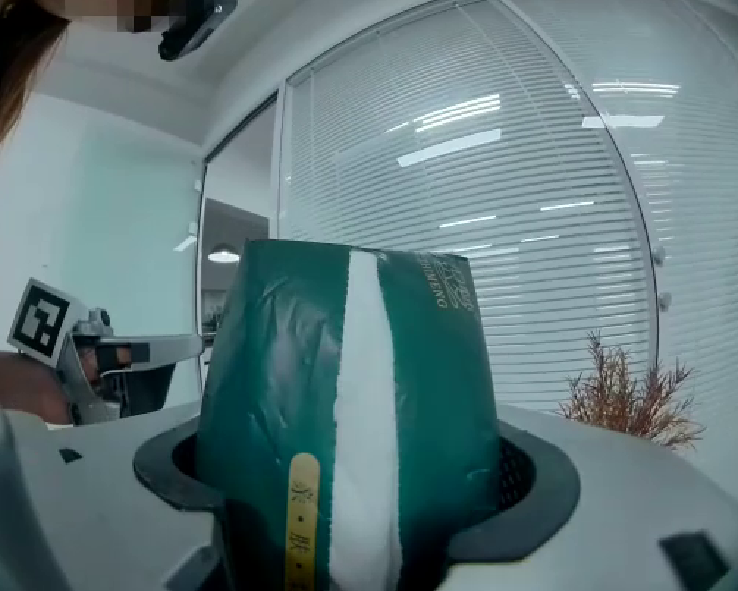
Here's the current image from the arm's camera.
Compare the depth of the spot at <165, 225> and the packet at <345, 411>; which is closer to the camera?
The packet at <345, 411> is closest.
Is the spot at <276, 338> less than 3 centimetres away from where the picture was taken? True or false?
false
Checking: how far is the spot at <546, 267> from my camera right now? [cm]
The camera is 42.8 centimetres from the spot at <546, 267>.
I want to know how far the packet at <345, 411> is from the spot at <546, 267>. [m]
Around 0.551 metres.
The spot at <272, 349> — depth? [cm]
Its depth is about 6.5 centimetres.
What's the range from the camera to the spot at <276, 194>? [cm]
Close to 79.9 centimetres.
